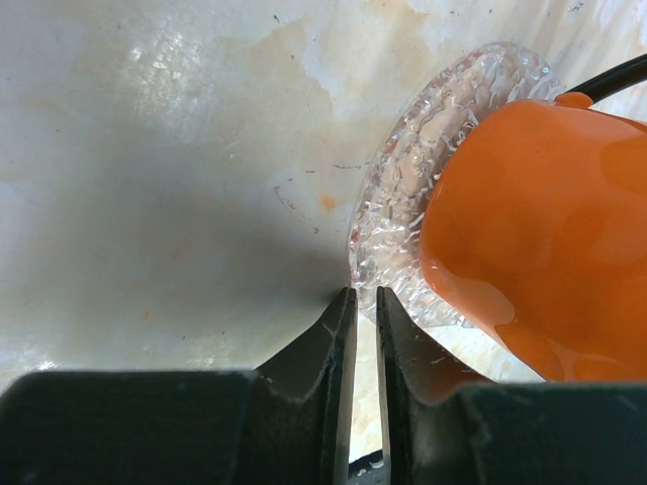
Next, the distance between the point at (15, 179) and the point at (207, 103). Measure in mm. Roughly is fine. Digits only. 36
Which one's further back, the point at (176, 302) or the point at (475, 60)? point at (475, 60)
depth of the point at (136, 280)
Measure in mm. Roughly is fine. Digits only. 100
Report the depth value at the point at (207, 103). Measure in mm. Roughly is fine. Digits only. 91
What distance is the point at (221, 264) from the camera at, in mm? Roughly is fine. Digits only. 112
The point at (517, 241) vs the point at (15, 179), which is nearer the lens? point at (15, 179)
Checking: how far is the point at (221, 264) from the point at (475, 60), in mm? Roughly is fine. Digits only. 101
